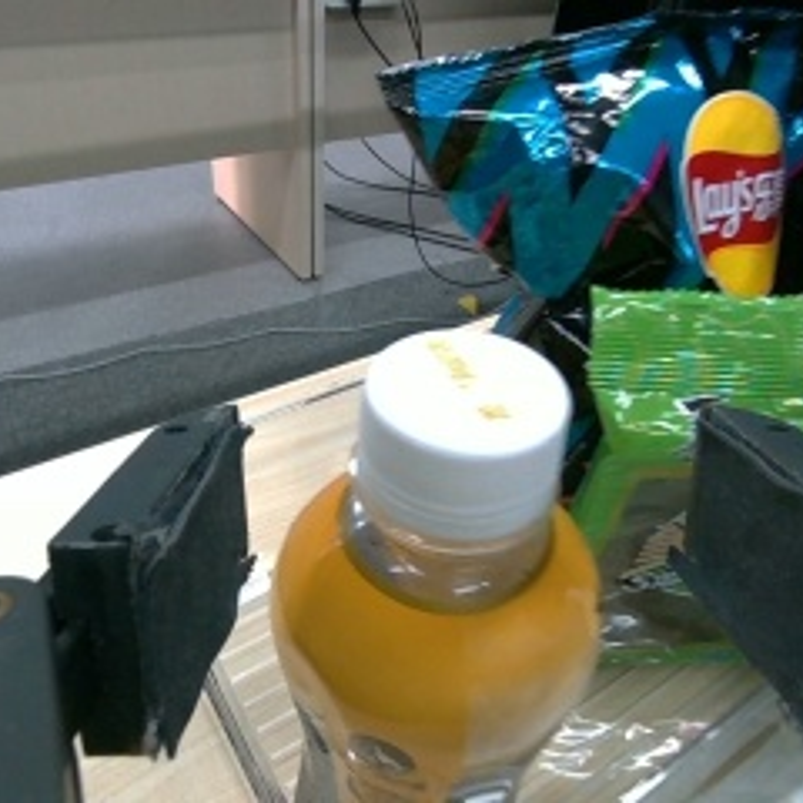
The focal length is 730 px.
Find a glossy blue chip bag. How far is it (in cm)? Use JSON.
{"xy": [640, 145], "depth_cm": 17.8}
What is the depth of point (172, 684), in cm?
7.5
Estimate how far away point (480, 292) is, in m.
1.808
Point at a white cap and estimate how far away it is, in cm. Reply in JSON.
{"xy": [456, 456], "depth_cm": 9.5}
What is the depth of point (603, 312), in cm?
15.7
